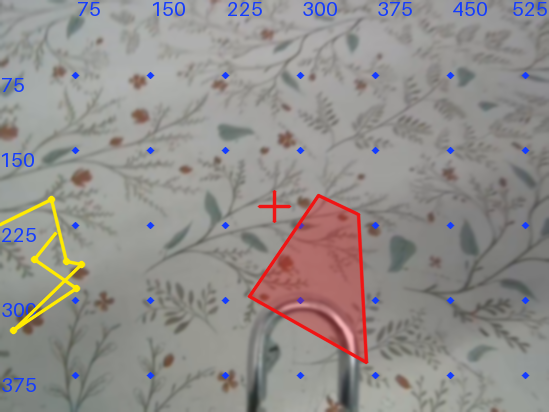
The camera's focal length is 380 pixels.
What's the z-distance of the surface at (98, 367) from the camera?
210 mm
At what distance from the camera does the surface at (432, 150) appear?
370 mm
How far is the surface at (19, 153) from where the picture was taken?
273 mm
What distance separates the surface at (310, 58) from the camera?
403 mm
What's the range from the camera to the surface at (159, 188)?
285 mm
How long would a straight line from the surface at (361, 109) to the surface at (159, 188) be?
204 mm
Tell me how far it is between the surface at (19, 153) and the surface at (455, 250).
346 mm
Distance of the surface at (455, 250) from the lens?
317 mm
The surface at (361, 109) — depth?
379 mm
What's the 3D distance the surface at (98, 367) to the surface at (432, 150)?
322 mm
